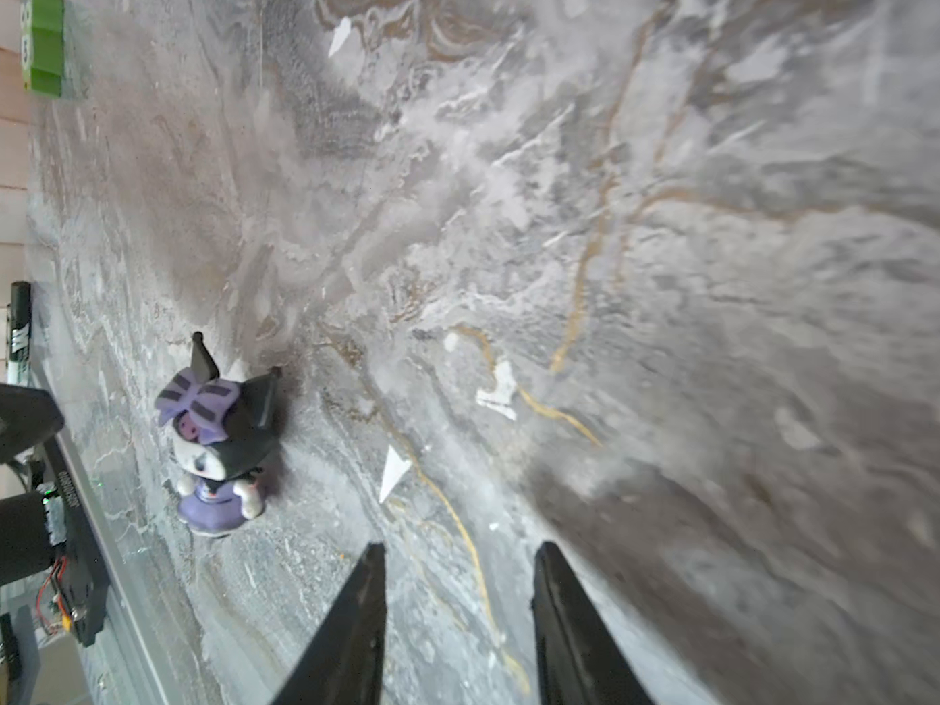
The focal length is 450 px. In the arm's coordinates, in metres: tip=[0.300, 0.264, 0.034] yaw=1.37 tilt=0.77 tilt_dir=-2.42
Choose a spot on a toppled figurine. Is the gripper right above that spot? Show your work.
Toppled figurine: pixel (218, 411)
Spot straight below the gripper: (524, 527)
Offset right in the picture ≈ -0.104 m
Offset up in the picture ≈ 0.017 m
Picture right, in the arm's axes = (cos(yaw), sin(yaw)) = (cos(1.37), sin(1.37)) = (0.199, 0.980)
Picture up, in the arm's axes = (-sin(yaw), cos(yaw)) = (-0.980, 0.199)
Move = offset right × picture right + offset up × picture up = -0.104 × (0.199, 0.980) + 0.017 × (-0.980, 0.199) = (-0.037, -0.099) m
New position = tip + move = (0.300, 0.264) + (-0.037, -0.099) = (0.263, 0.165) m
Distance to move = √((-0.037)² + (-0.099)²) = 0.106 m
Lined up (within 0.02 m)? 0.106 ≥ 0.02, so no
